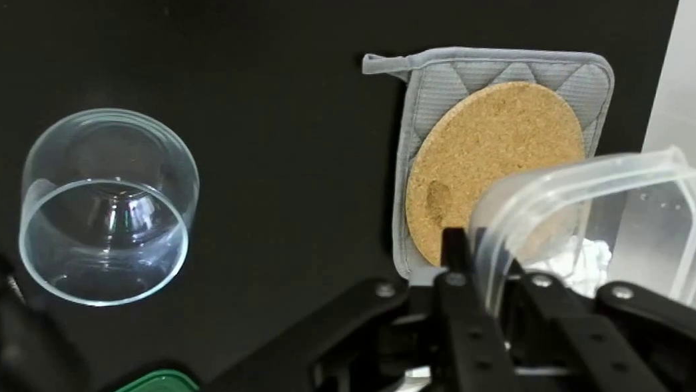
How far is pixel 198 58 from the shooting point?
0.32 meters

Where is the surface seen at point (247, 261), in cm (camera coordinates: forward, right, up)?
(39.7, -8.0, -5.2)

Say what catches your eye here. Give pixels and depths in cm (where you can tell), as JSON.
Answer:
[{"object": "clear bowl", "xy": [595, 223]}, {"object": "grey mat", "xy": [438, 93], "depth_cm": 37.5}, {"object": "wooden coaster", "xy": [488, 147], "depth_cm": 40.1}]

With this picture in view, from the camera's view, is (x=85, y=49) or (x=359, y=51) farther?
(x=359, y=51)

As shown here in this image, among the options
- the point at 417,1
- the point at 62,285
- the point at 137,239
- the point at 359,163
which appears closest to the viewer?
the point at 62,285

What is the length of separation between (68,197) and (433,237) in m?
0.27

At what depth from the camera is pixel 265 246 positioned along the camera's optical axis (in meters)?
0.40

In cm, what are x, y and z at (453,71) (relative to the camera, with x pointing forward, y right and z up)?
(37.4, 8.2, 9.6)

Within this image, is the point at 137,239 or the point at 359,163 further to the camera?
the point at 359,163

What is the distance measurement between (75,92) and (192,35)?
0.253 feet

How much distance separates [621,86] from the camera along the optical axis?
1.459 ft

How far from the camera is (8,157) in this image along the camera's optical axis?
0.31 metres

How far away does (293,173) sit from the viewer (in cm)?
37.6

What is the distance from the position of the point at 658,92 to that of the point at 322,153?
0.45 meters

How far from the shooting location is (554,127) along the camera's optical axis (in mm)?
416

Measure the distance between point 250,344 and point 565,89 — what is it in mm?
356

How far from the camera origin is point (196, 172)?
1.116 feet

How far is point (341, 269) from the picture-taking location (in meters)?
0.43
